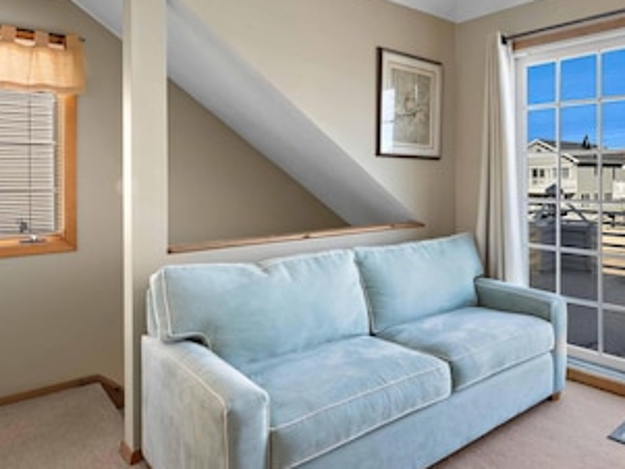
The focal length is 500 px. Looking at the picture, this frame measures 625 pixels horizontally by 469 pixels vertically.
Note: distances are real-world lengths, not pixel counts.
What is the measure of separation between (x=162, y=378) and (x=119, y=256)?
5.03ft

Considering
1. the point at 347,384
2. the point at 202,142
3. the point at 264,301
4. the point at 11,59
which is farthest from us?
the point at 202,142

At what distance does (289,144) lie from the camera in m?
3.29

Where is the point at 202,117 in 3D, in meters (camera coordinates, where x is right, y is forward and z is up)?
(-0.71, 3.58, 0.83)

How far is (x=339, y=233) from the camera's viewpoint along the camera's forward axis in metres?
2.96

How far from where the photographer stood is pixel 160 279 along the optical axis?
2.17 meters

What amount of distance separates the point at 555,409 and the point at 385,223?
157cm

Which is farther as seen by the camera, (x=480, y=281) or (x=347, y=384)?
(x=480, y=281)

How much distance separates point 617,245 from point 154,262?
2432 millimetres

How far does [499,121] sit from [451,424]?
1808mm

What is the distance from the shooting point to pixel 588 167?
2.74 metres

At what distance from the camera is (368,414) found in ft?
6.08

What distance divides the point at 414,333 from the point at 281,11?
1778 millimetres

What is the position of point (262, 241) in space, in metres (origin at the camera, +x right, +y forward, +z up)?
(-0.22, 2.67, -0.02)

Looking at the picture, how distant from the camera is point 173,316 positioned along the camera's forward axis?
2.11 m

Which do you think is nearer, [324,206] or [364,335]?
[364,335]

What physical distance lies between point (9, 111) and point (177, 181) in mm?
967

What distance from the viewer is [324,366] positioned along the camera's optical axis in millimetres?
2068

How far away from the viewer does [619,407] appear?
2504 millimetres

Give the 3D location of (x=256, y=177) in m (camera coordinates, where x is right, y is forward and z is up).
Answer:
(-0.37, 3.85, 0.45)

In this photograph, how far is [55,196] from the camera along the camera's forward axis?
10.6 ft

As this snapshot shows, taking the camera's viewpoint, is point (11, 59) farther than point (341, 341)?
Yes

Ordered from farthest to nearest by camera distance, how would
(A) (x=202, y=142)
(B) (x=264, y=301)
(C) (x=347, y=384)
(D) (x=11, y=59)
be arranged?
(A) (x=202, y=142)
(D) (x=11, y=59)
(B) (x=264, y=301)
(C) (x=347, y=384)
